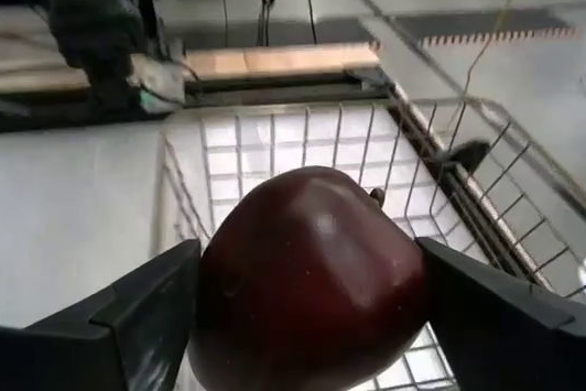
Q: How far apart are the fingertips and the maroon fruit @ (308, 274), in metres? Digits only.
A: 0.025
